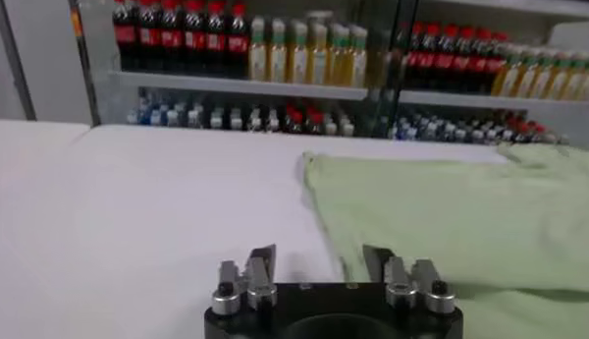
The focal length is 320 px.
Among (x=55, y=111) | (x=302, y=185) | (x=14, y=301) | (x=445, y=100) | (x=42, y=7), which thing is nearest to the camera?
(x=14, y=301)

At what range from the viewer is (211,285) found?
22.9 cm

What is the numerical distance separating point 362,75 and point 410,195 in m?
0.908

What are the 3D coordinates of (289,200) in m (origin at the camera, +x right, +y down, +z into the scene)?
(-0.005, 0.032, 0.336)

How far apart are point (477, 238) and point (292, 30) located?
1.012 metres

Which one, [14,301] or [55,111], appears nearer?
[14,301]

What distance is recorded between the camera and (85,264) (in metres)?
0.236

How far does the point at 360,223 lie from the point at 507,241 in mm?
143

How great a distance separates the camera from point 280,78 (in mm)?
1160

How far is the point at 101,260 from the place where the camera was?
24.1cm

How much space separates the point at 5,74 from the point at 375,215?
80.19 inches

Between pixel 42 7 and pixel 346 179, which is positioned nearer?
pixel 346 179

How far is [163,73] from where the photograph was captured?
43.56 inches

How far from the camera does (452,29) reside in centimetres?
118.4

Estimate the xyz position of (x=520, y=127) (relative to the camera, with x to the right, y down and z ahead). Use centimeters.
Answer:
(97.6, -18.2, 136.3)

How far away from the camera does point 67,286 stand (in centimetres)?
21.8

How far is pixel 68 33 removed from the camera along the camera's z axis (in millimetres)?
1566

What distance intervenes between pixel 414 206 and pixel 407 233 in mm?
54

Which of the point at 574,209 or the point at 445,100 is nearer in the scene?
the point at 574,209

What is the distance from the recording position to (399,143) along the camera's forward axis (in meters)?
0.511

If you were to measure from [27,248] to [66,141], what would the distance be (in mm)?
205

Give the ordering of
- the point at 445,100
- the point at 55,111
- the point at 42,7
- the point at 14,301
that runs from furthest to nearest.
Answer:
the point at 55,111 → the point at 42,7 → the point at 445,100 → the point at 14,301

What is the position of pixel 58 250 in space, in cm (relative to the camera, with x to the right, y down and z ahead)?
(-17.9, 6.1, 24.7)
